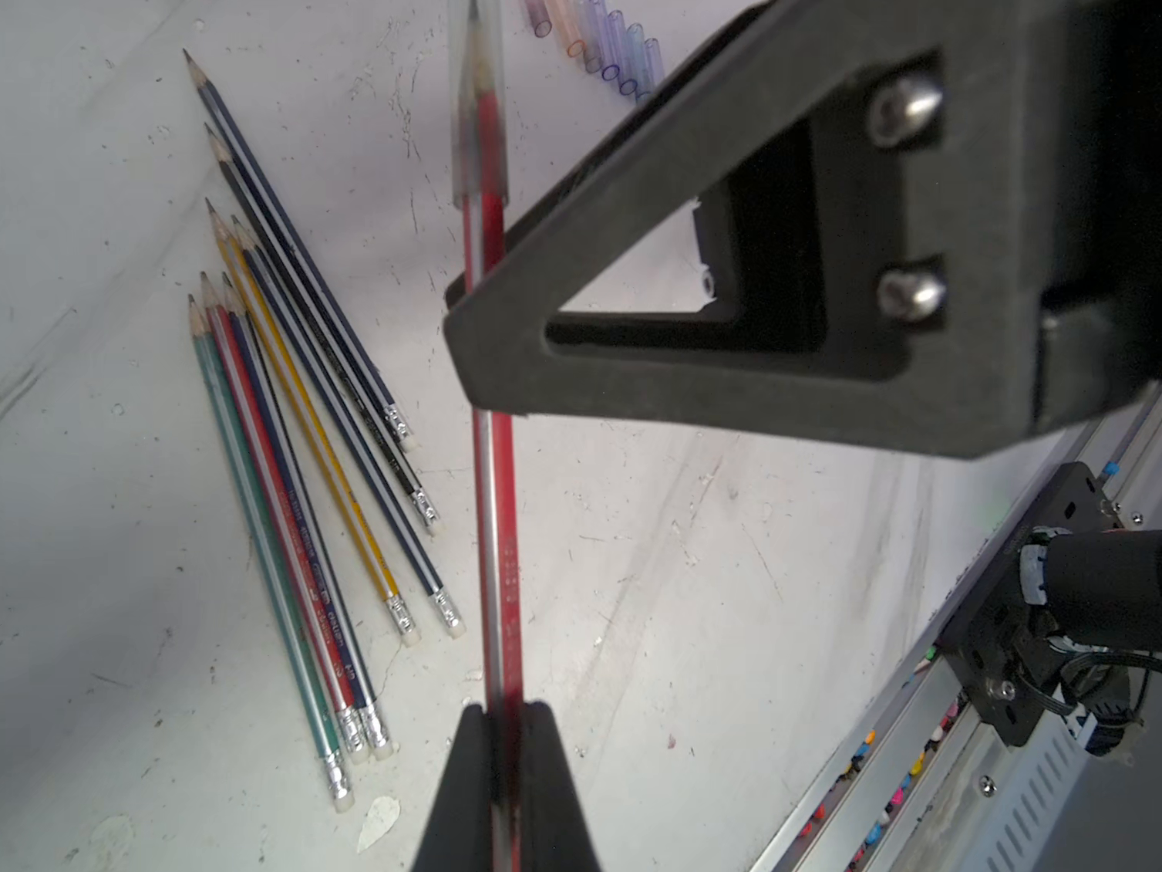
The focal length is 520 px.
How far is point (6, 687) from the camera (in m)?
0.166
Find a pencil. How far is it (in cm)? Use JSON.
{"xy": [274, 576], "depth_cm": 19.4}
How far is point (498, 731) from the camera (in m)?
0.088
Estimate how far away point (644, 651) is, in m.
0.241
